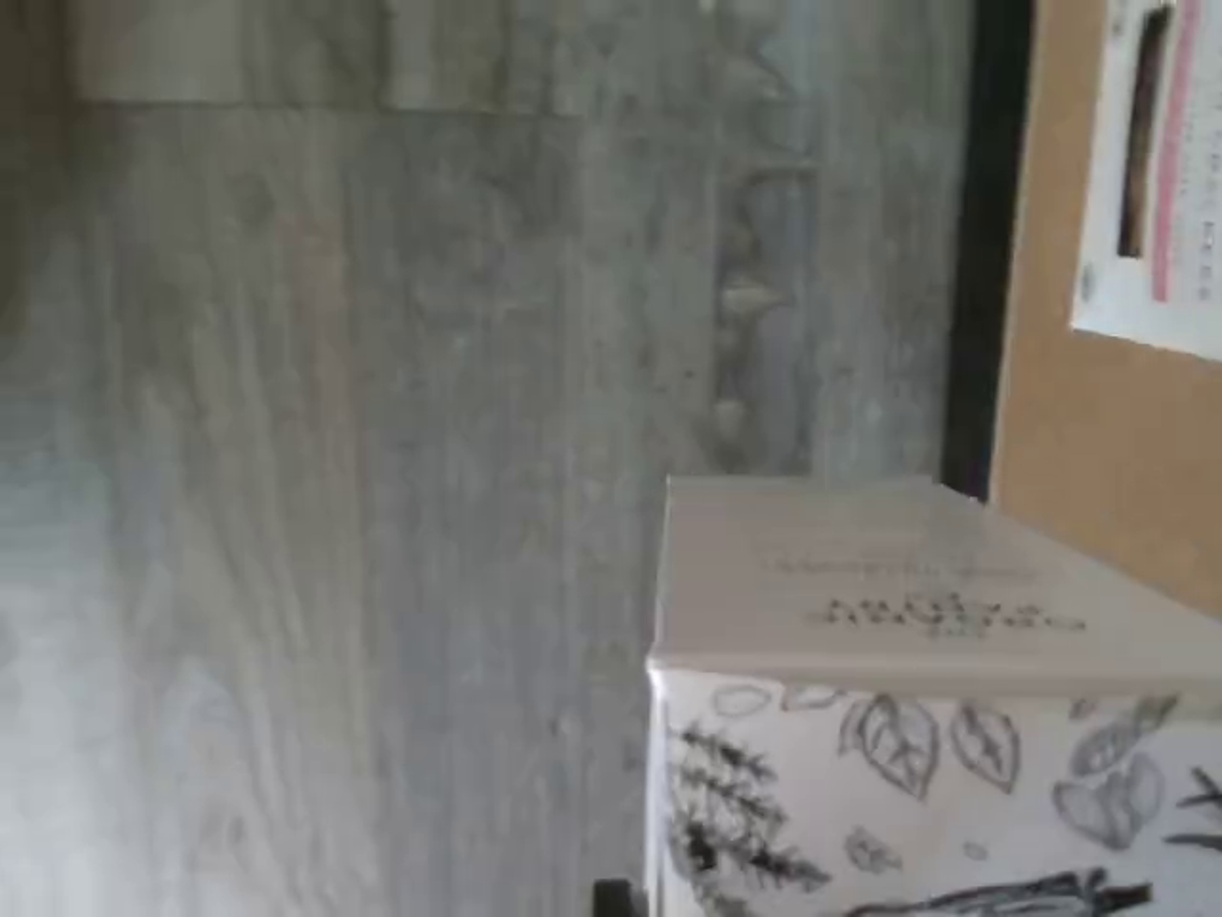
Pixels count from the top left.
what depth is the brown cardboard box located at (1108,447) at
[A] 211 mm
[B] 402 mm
B

